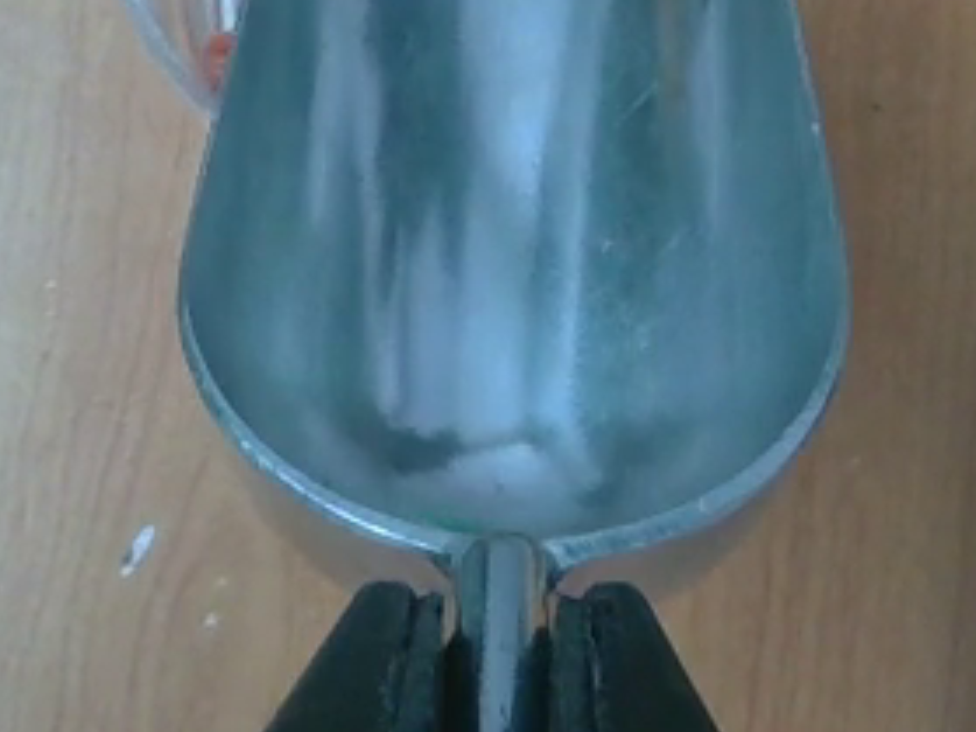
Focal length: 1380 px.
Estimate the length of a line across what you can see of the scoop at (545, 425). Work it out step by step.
True span ≈ 4.6 cm
Edge pixels: (222, 425), (809, 425)
Span in the image = 809 − 222 = 587 px
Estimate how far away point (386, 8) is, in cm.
14.1
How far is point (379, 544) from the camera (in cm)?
9.9
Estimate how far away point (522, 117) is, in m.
0.13
